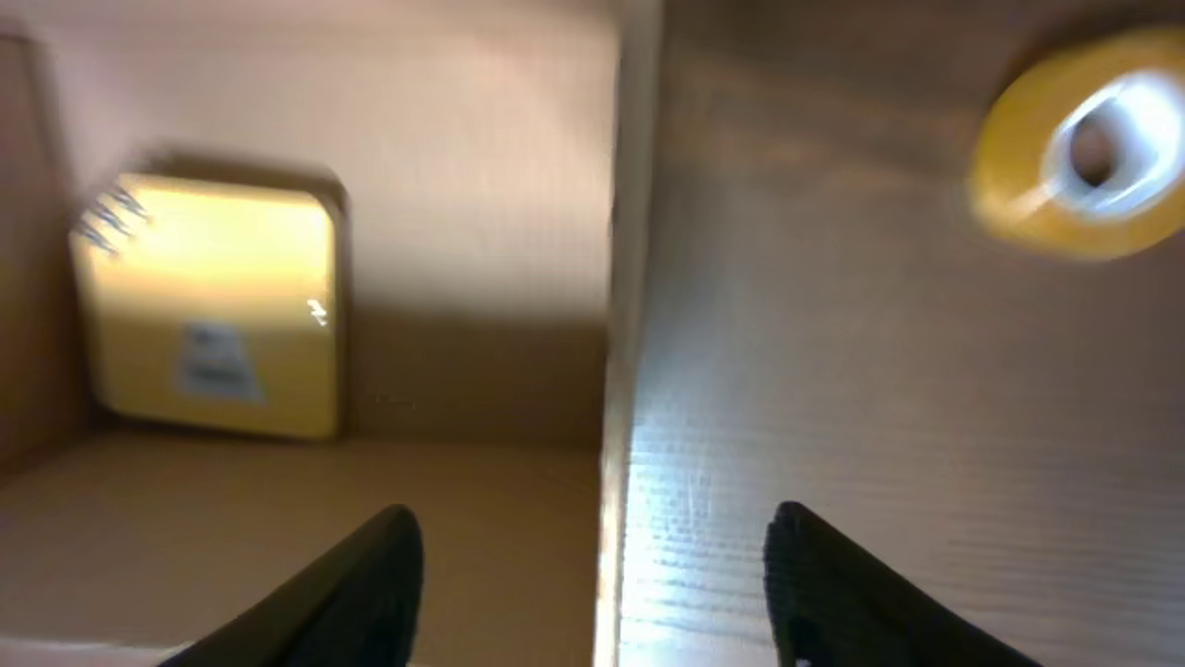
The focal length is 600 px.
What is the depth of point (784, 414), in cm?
20.2
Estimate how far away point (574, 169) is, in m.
0.184
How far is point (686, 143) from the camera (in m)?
0.181
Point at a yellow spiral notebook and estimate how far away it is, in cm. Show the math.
Location: (204, 256)
Edges: (80, 290), (337, 318)
Span in pixels = sqrt((337 - 80)^2 + (318 - 290)^2) = 259 px
Real span ≈ 8.6 cm
Depth = focal length * real span / span in pixels = 600 * 8.6 / 259 = 19.9 cm
